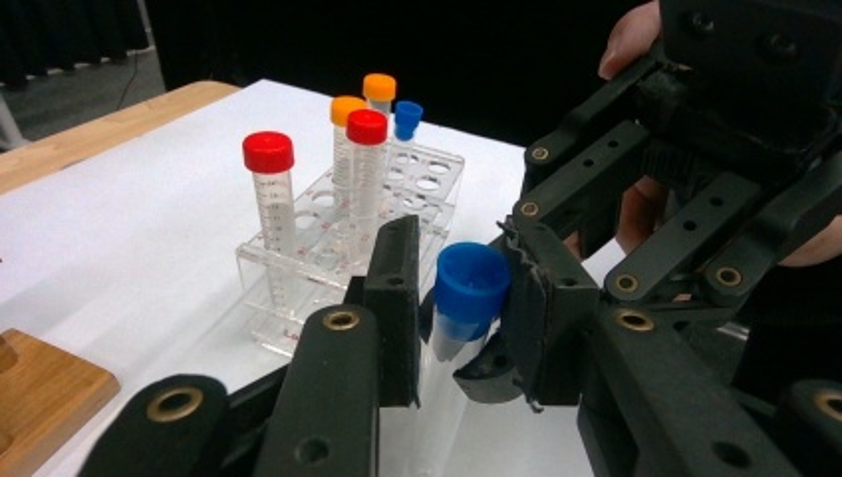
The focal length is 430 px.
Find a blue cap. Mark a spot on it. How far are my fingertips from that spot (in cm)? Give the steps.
Where the fingertips would meet: pixel (457, 267), depth ≈ 11.4 cm
Blue cap: pixel (471, 267), depth ≈ 9.5 cm
Ahead = object depth − fingertip depth = 9.5 − 11.4 = -1.9 cm
Right of the fingertips ≈ 0.2 cm
Down from the fingertips ≈ -0.1 cm
Total distance = √(ahead² + right² + down²) = √((-1.9)² + 0.2² + (-0.1)²) = 1.9 cm
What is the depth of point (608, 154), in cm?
13.3
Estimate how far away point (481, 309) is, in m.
0.093
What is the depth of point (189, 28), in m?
1.266
